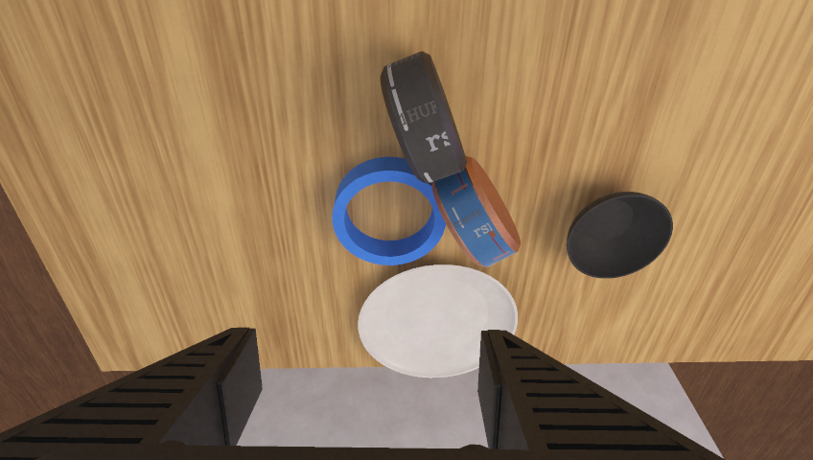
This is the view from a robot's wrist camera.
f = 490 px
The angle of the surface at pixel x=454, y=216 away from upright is 51°.
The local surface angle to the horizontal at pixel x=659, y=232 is 62°.
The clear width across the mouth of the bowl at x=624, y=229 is 8 cm.
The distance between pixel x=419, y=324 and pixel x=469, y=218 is 20 cm.
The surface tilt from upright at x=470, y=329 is 90°.
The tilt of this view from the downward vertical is 35°.
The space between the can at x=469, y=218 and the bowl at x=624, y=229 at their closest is 5 cm.
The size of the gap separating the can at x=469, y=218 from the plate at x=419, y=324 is 4 cm.
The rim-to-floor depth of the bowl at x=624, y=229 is 3 cm.
